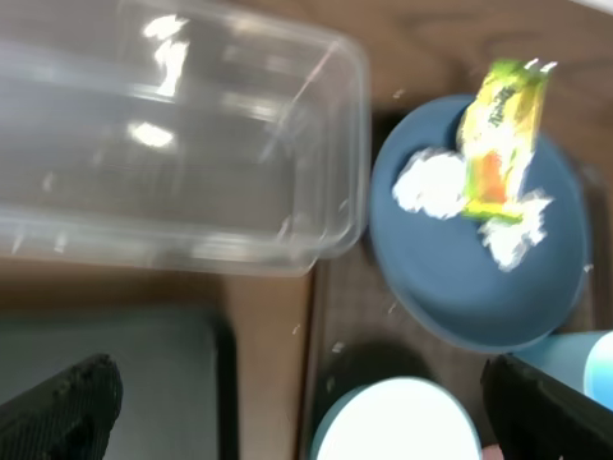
the dark blue plate near (489,308) forward offset from the gripper tips along the tool axis = 21.3 cm
TCP aim correction toward the green-yellow-orange snack wrapper near (503,115) = 16.4 cm right, 1.0 cm up
the dark blue plate near (489,308) lateral offset from jaws = 15.9 cm right
